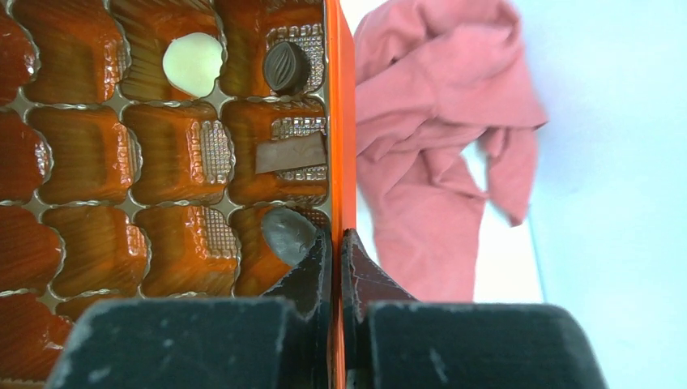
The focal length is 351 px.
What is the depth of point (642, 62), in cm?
34.6
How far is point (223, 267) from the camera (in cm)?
18.9
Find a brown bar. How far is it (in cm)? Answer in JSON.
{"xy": [290, 154], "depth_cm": 16.9}
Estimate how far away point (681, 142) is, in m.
0.340
